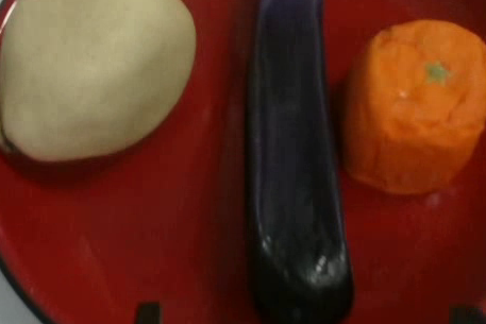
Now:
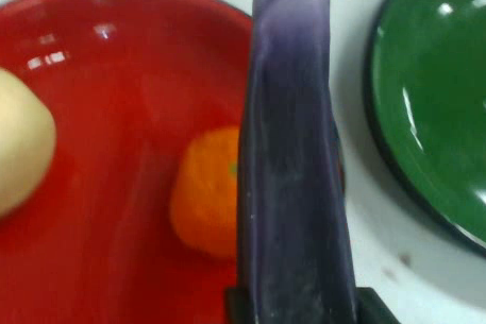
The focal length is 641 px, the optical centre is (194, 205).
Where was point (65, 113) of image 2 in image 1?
[194, 25]
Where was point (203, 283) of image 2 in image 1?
[375, 220]
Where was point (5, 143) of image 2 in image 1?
[145, 48]
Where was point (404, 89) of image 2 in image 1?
out of view
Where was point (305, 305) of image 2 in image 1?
moved
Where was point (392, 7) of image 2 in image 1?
out of view
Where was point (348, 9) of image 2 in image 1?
out of view
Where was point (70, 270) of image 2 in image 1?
[211, 207]
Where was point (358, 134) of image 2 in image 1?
out of view
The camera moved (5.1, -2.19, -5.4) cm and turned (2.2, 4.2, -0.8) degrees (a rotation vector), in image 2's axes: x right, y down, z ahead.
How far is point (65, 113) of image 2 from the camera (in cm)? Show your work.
In image 1: (194, 25)
Lens distortion: small
Corrected for the turn = (194, 25) rotated by (-2.2, -4.2, 0.8) degrees = (149, 51)
Parallax in x = 149 - 65 = 84 px
Pixels from centre = 149 - 194 = -45 px
Depth = (focal length × move right - pixels from centre × move ahead) / parallax = (641 × 5.1 - (-45) × (-5.4)) / 84 = (3269.1 - 243) / 84 = 3026.1 / 84 = 36.0 cm
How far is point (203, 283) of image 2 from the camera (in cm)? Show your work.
In image 1: (375, 220)
Lens distortion: small
Corrected for the turn = (375, 220) rotated by (-2.2, -4.2, 0.8) degrees = (325, 246)
Parallax in x = 325 - 203 = 122 px
Pixels from centre = 325 - 194 = 131 px
Depth = (focal length × move right - pixels from centre × move ahead) / parallax = (641 × 5.1 - 131 × (-5.4)) / 122 = (3269.1 - (-707.4)) / 122 = 3976.5 / 122 = 32.6 cm
